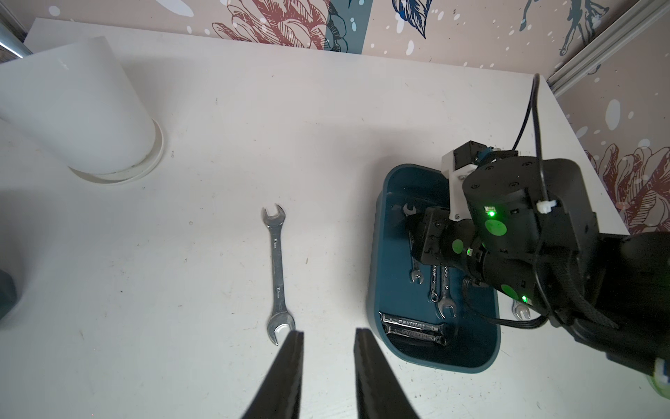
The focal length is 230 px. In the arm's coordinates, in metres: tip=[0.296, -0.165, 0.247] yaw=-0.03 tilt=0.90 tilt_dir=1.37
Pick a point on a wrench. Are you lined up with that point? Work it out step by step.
Wrench: at (280, 317)
Spot straight below the gripper: (294, 323)
Error right in the image ≈ -0.019 m
Error up in the image ≈ 0.005 m
Image right, in the arm's axes = (cos(yaw), sin(yaw)) = (cos(-0.03), sin(-0.03)) = (1.000, -0.030)
Image up, in the arm's axes = (-sin(yaw), cos(yaw)) = (0.030, 1.000)
Move = error right × image right + error up × image up = -0.019 × (1.000, -0.030) + 0.005 × (0.030, 1.000) = (-0.019, 0.006) m
Target = tip + move = (0.296, -0.165) + (-0.019, 0.006) = (0.277, -0.159) m
Length of the move = √((-0.019)² + 0.006²) = 0.01992 m
Lined up (within 0.02 m)? 0.01992 < 0.02, so yes
